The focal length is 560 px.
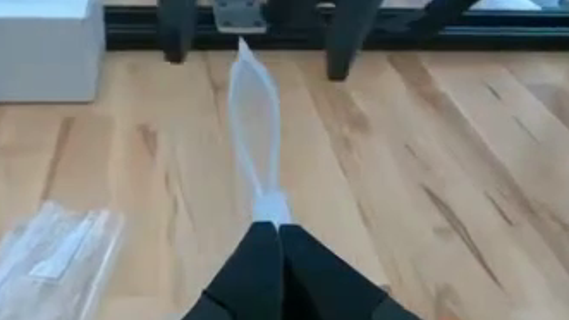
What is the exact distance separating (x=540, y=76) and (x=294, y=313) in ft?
1.942

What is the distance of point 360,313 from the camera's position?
0.070 m

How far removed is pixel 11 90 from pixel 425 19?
16.72 inches

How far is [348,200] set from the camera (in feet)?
1.334

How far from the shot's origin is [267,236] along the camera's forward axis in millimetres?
99

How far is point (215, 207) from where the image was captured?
0.384 metres

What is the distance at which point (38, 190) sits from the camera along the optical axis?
1.242 feet

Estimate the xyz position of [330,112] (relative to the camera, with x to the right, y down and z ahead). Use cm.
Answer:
(4.0, -4.2, 50.4)

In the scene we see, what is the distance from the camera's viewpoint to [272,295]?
0.075 m

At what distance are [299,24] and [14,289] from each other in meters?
0.398

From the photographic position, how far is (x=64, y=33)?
435 mm

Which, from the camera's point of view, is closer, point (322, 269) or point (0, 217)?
point (322, 269)

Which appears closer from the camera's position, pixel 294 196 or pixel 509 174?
pixel 294 196

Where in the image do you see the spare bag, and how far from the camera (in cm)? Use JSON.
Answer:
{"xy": [35, 279], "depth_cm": 31.2}

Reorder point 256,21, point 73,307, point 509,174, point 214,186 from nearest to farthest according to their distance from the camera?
point 73,307
point 214,186
point 509,174
point 256,21

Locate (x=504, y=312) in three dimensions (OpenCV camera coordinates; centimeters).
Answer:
(12.7, 8.9, 33.8)

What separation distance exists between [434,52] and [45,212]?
1.464ft

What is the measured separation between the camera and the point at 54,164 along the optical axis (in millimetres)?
403
